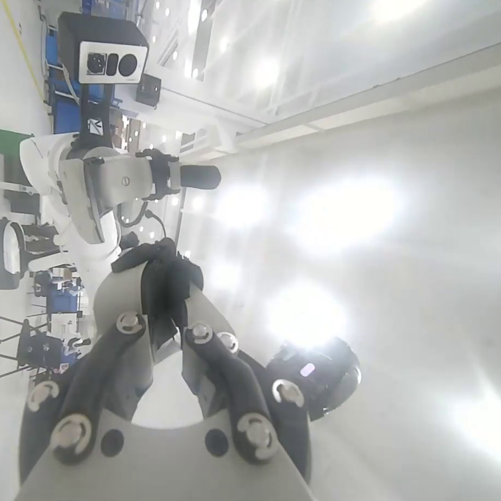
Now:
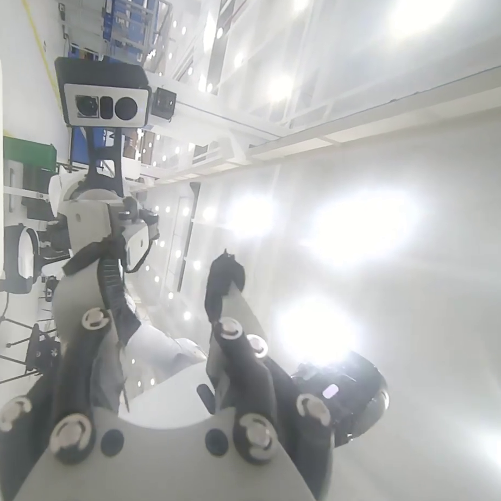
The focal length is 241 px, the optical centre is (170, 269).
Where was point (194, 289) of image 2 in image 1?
hidden
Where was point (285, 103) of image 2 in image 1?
[271, 90]
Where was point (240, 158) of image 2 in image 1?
[228, 146]
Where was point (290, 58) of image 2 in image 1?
[276, 43]
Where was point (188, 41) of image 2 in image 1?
[172, 23]
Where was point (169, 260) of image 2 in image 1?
hidden
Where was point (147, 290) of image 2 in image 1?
hidden
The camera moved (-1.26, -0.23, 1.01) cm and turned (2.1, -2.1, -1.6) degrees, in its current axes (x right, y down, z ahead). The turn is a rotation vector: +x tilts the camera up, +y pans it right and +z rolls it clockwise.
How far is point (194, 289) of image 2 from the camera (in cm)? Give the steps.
In image 1: hidden, so can't triangulate
Depth ≈ 555.8 cm
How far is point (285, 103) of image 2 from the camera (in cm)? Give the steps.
In image 1: (271, 90)
Lens distortion: small
Corrected for the turn = (271, 90) rotated by (-2.1, 2.1, 1.6) degrees = (284, 104)
Disparity in x = 284 − 285 = -1 px, too small to triangulate
Depth ≈ 346.7 cm
